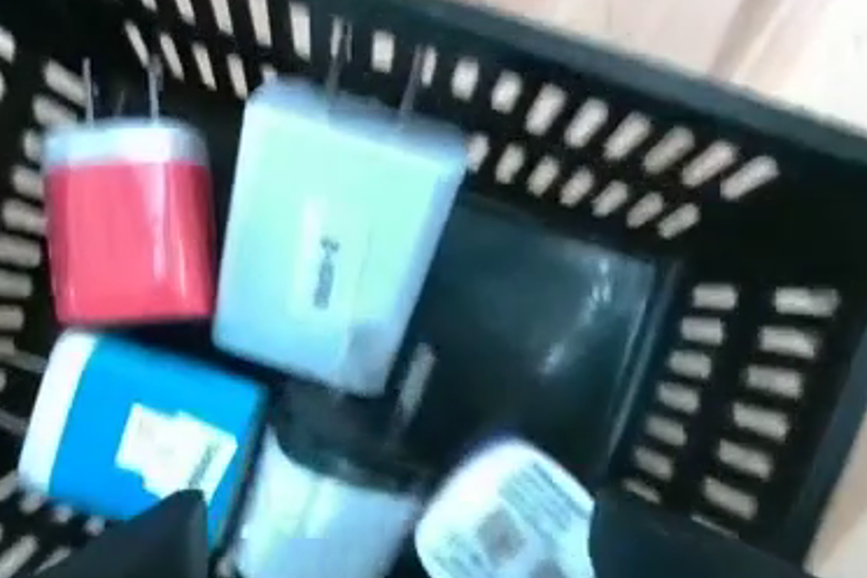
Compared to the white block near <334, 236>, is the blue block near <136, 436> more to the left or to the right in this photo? Left.
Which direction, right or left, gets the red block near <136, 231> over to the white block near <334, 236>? Right.
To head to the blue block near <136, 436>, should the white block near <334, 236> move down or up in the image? Down.
